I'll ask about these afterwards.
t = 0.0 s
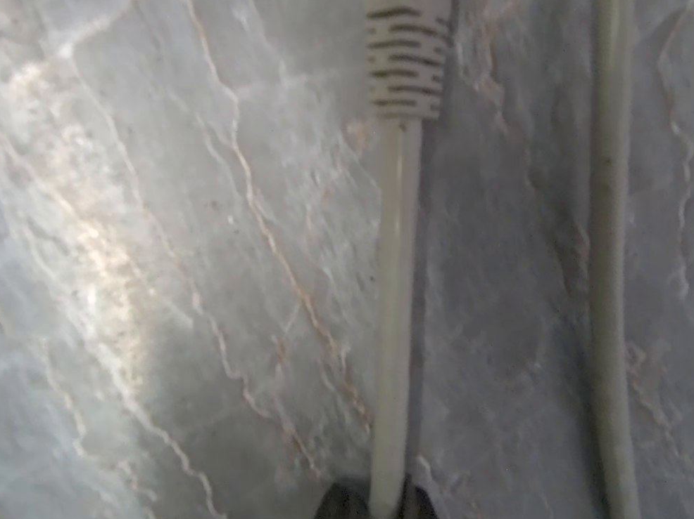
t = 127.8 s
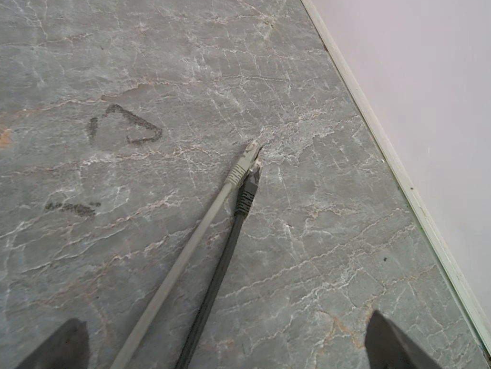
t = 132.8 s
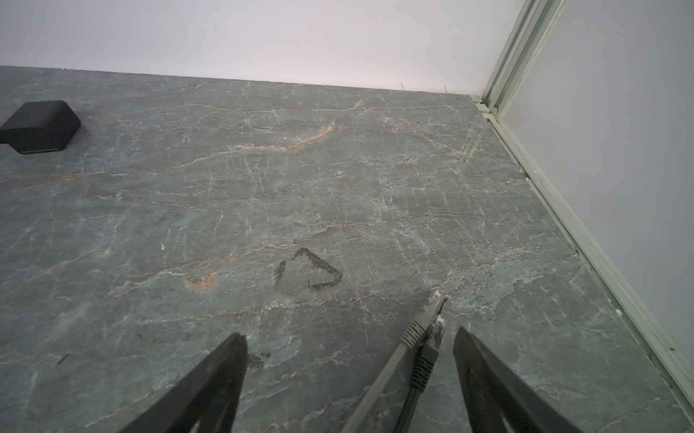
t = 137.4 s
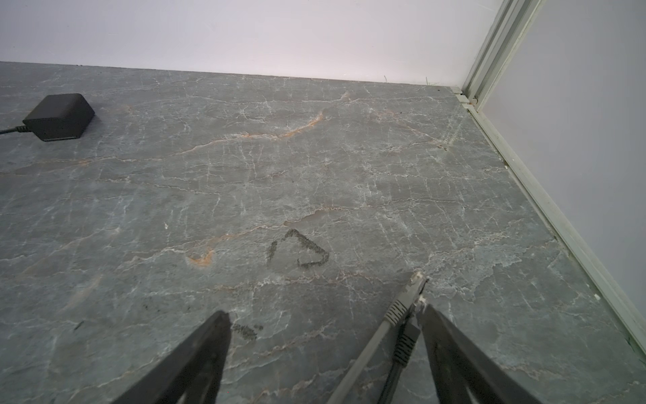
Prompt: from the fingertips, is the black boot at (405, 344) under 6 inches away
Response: yes

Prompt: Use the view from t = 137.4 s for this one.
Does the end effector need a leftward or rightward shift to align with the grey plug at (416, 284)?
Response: right

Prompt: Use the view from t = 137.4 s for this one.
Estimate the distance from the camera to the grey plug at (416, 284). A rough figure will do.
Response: 7 inches

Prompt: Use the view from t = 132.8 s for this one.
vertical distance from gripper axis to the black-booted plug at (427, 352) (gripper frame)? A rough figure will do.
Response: 2 inches down

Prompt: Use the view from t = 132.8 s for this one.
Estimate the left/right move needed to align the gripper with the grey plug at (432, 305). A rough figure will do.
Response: 2 inches right

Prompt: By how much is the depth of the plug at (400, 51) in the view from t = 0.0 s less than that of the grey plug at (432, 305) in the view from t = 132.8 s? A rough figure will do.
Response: 3 inches

